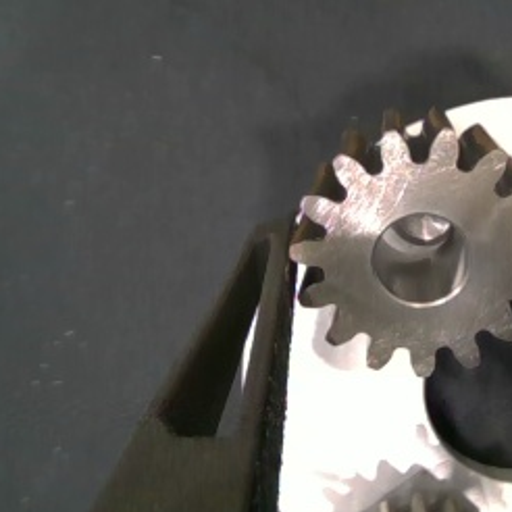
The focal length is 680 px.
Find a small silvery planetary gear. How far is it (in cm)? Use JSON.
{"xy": [408, 277], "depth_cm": 11.4}
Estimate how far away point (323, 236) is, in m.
0.109
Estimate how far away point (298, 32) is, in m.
0.156
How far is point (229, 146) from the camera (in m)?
0.160
